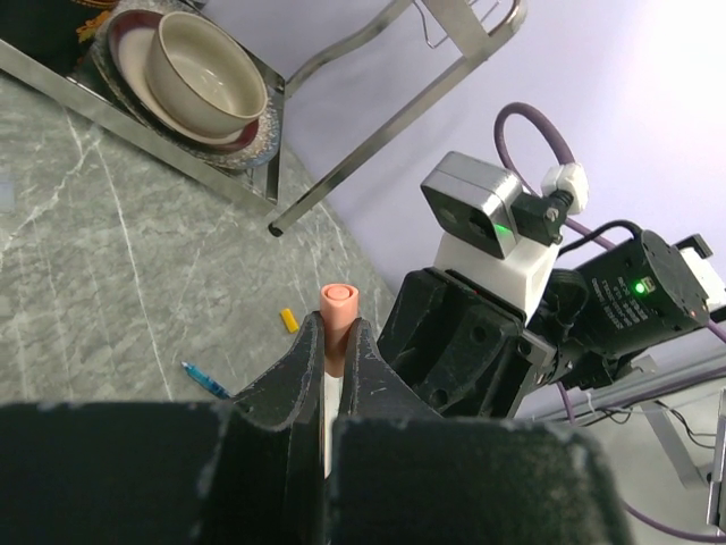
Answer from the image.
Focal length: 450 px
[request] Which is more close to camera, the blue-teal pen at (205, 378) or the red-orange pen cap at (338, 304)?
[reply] the red-orange pen cap
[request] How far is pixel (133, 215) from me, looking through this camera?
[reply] 18 inches
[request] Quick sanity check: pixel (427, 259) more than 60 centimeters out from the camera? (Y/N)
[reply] Y
